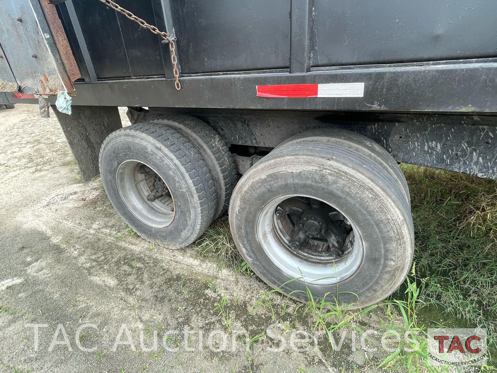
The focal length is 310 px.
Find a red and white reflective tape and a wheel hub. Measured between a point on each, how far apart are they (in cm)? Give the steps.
Red and white reflective tape: at (312, 90), depth ~ 137.4 cm
Wheel hub: at (315, 228), depth ~ 183.2 cm
Difference across the image ~ 67.7 cm
Depth difference = 183.2 - 137.4 = 45.8 cm
Straight-line distance = sqrt(difference across the image**2 + depth difference**2) = sqrt(67.7**2 + 45.8**2) = 81.7 cm
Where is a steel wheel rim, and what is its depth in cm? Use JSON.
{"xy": [297, 263], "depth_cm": 181.8}
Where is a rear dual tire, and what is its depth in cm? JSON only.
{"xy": [336, 191], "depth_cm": 143.2}
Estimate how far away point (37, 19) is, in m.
1.561
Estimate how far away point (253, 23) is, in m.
1.389
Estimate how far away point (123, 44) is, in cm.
172.5
